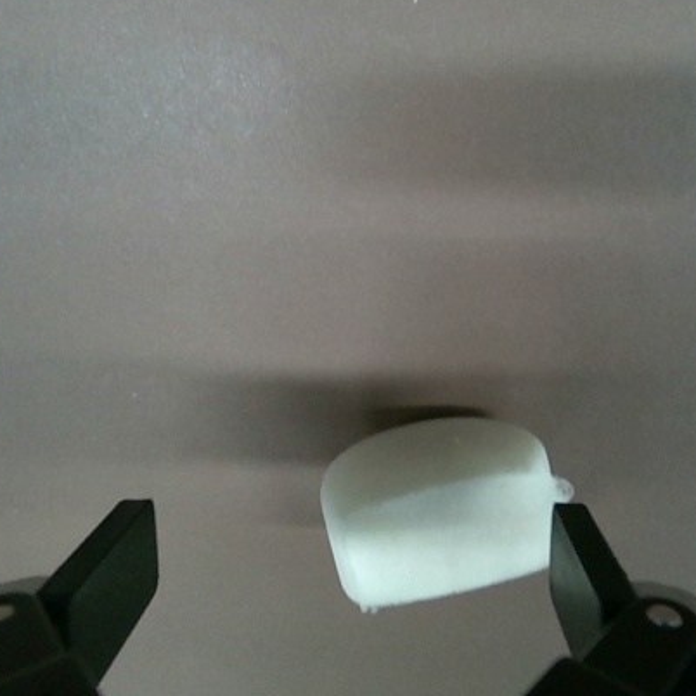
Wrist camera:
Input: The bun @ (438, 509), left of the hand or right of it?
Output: right
